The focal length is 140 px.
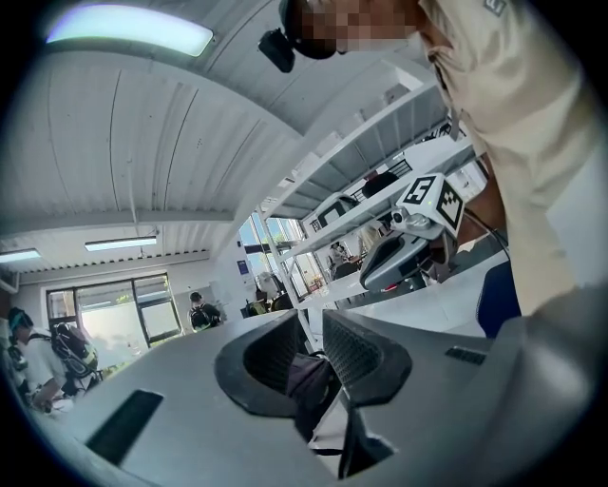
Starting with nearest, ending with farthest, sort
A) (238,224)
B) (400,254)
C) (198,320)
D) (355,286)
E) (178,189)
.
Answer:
(400,254) < (355,286) < (178,189) < (198,320) < (238,224)

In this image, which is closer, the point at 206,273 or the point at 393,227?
the point at 393,227

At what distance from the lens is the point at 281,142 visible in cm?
171.7

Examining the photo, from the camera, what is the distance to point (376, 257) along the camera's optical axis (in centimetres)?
21.7

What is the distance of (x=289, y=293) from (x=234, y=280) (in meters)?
3.545

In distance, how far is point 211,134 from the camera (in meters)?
1.186

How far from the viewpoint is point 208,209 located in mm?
2300

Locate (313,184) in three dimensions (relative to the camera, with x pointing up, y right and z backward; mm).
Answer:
(477, 55, -1138)

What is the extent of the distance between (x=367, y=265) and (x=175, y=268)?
4488 mm

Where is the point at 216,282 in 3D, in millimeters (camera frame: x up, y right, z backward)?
(-1133, -2524, -3558)

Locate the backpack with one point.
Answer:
(309, 379)

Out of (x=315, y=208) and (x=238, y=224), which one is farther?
(x=238, y=224)

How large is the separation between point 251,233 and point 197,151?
14.050 feet

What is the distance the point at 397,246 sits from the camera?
0.718 ft

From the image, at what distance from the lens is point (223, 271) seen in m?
3.881

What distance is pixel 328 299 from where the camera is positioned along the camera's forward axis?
96.3 centimetres

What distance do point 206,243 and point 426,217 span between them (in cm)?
434.4

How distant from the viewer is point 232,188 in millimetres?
2143
